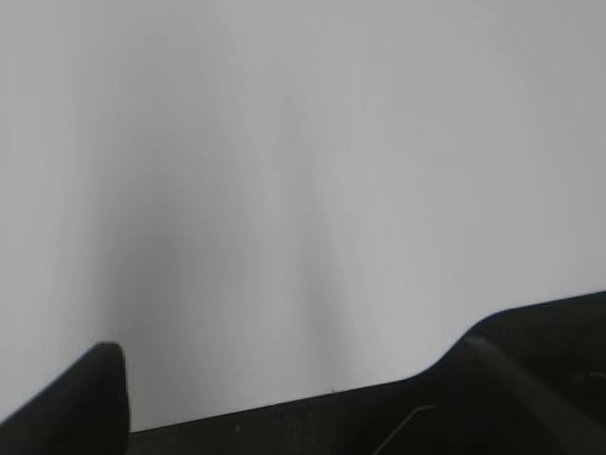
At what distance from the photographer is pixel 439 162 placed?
1.084 ft

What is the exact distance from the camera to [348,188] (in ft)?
1.076

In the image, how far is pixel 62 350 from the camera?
31.2 centimetres

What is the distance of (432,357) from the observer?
31.0 cm

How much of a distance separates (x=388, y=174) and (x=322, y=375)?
0.113 meters

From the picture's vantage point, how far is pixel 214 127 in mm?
336

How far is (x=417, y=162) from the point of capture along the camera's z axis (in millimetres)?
331

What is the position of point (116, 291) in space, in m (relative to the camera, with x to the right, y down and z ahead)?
(-0.100, 0.034, 0.316)

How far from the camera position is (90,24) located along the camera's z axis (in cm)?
35.0

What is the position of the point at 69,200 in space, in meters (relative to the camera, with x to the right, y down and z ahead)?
(-0.131, -0.015, 0.328)

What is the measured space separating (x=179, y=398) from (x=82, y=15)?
23.1 cm

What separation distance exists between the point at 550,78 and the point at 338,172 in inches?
5.12

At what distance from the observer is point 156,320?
0.313 m

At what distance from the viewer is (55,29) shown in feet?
1.147

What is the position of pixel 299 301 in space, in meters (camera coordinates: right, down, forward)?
(-0.002, 0.039, 0.315)

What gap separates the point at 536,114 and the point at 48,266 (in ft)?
0.920

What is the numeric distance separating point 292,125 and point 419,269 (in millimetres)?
106
